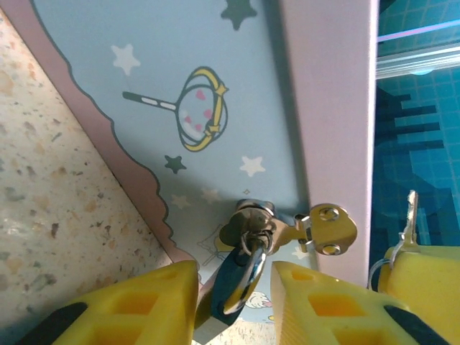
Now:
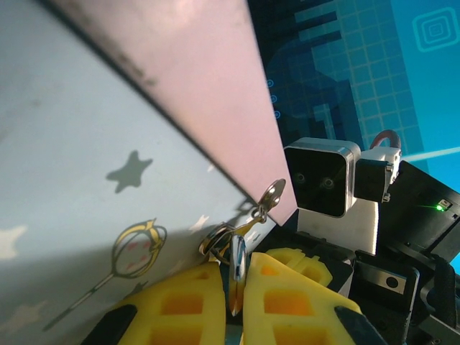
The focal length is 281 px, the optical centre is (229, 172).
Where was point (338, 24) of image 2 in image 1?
[440, 134]
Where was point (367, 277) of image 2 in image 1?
out of view
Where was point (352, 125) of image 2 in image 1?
[453, 237]
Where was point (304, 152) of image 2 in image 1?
moved
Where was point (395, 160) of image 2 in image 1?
out of view
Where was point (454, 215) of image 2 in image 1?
out of view
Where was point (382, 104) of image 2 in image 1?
out of view
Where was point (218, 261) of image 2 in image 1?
on the gripper
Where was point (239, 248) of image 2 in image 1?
moved
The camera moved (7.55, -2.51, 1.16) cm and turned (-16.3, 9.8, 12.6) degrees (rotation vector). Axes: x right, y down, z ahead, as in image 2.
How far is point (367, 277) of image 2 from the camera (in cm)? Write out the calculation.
In image 1: out of view, so can't triangulate
Depth by eye ≈ 16.4 cm
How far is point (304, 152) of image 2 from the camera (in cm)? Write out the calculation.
In image 1: it moved, so can't triangulate
Depth by eye ≈ 16.6 cm
